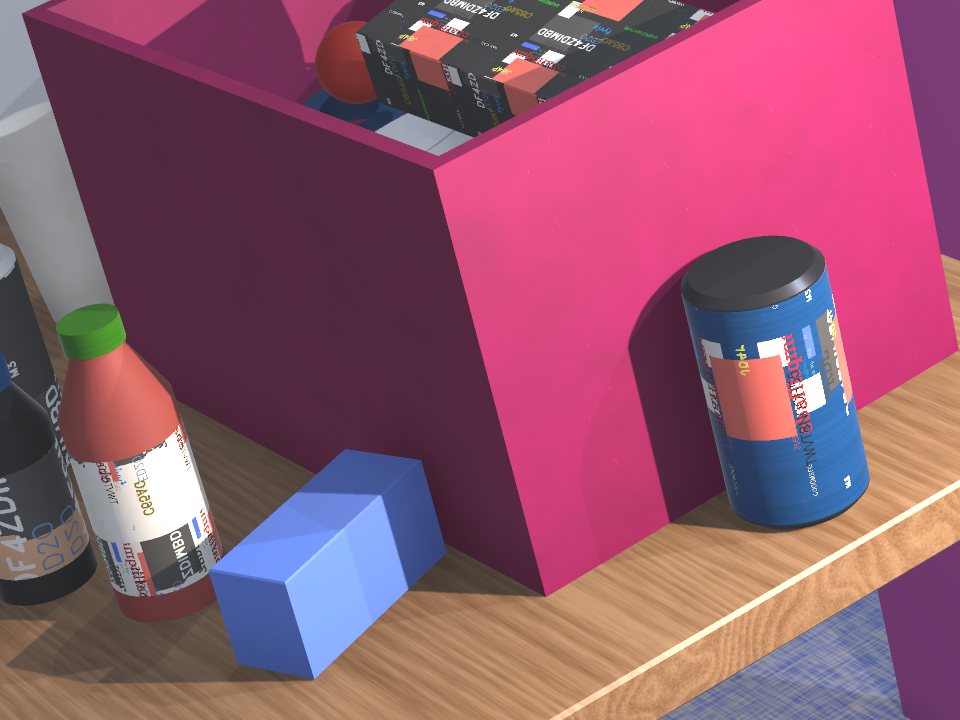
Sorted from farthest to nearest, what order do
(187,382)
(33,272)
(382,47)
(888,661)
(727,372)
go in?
(888,661) → (33,272) → (187,382) → (382,47) → (727,372)

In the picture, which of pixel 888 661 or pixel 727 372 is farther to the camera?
pixel 888 661

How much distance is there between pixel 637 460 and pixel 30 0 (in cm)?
79.3

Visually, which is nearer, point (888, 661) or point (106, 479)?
point (106, 479)

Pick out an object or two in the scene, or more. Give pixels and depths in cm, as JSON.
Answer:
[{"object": "can", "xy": [776, 381], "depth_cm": 148.6}, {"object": "block", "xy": [328, 563], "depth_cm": 150.8}]

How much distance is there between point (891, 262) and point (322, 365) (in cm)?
27.8

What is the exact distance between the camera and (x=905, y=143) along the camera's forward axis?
1.581 m

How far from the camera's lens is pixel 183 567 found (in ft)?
5.169

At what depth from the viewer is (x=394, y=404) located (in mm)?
1565

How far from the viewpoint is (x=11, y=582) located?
5.333 feet

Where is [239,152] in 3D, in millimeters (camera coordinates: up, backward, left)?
(98, -1579, 114)

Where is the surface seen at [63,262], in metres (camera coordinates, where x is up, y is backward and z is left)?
(0.055, -1.872, 0.234)

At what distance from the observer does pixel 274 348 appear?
64.97 inches

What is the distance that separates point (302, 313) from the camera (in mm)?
1604

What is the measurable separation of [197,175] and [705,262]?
10.77 inches

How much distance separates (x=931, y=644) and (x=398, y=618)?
119.6 cm

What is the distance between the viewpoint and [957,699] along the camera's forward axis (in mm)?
2665

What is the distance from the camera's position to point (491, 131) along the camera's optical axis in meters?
1.447
